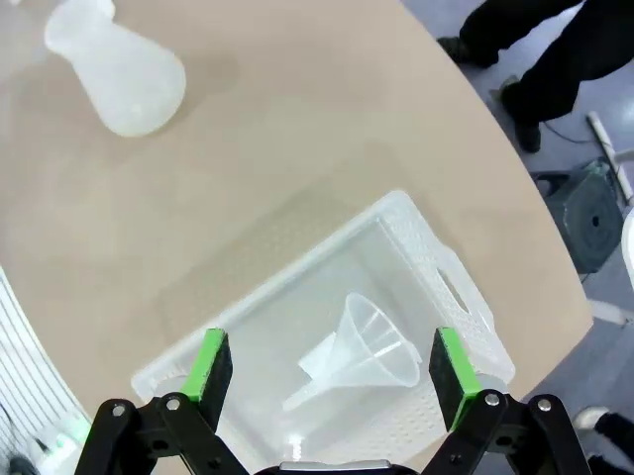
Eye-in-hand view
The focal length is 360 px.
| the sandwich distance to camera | Not in frame |
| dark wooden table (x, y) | No dark wooden table in view |
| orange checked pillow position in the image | Not in the image |
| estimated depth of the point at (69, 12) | 18 cm |
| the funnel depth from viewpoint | 36 cm |
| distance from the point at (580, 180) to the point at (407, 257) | 90 cm |
